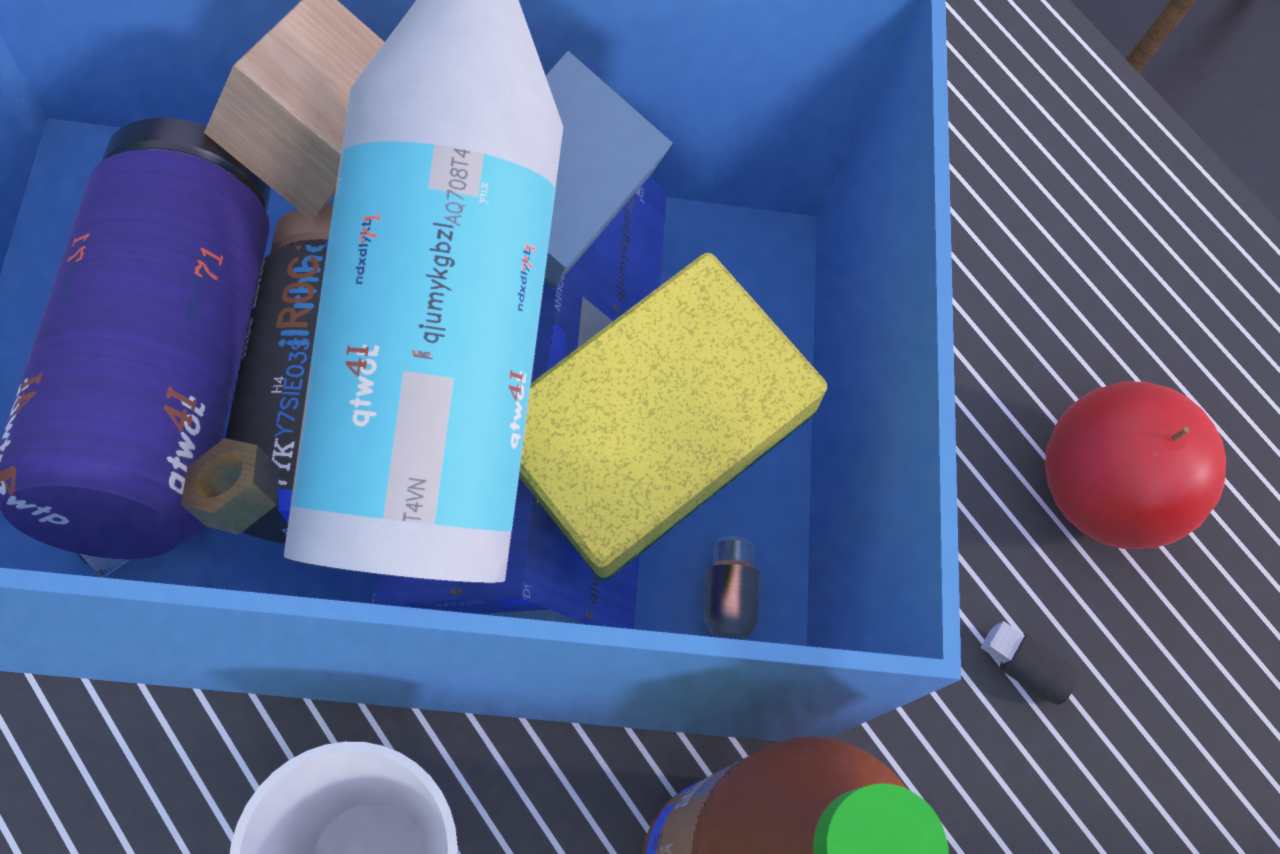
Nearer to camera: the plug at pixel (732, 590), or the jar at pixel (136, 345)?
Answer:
The jar.
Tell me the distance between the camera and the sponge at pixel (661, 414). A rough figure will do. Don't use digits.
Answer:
Four hundred fourteen millimetres.
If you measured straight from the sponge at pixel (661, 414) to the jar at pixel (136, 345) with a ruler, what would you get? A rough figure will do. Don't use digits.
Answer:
One hundred seventy-two millimetres.
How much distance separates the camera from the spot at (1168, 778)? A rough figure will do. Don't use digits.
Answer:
Five hundred twenty-seven millimetres.
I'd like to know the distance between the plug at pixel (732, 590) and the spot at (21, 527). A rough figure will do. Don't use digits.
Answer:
Two hundred sixty-six millimetres.
